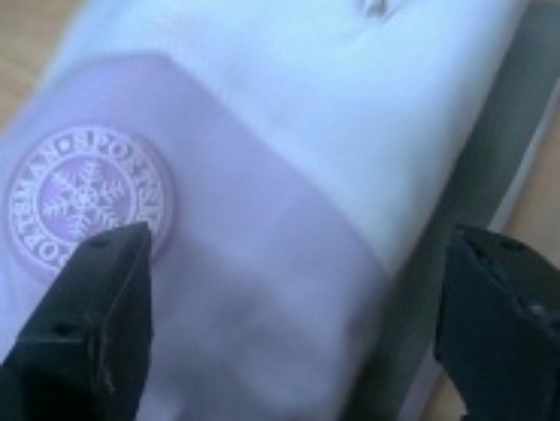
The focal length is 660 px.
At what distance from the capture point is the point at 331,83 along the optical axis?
4.06 inches

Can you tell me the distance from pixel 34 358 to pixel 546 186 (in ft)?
0.48

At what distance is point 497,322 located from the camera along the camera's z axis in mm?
85

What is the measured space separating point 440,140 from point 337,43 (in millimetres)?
23

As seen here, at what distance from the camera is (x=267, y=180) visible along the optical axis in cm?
9.9

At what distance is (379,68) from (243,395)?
5.3 cm

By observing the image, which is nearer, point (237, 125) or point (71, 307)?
point (71, 307)

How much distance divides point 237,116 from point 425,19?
3.2 centimetres

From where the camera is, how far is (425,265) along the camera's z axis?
14.5 centimetres

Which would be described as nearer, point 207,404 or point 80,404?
point 80,404

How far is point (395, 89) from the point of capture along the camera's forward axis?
0.331 feet

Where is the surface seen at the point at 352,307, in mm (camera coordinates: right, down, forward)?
(10, 14, 94)

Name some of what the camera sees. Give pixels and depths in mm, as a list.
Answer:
- round snowflake badge (89, 201): 98 mm
- glove (273, 80): 106 mm

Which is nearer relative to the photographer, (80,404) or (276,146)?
(80,404)

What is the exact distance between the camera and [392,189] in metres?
0.10

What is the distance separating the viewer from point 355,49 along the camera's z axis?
0.344ft

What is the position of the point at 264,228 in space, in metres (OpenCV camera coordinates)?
(-0.002, 0.003, 0.097)

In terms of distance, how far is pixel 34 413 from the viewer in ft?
0.22
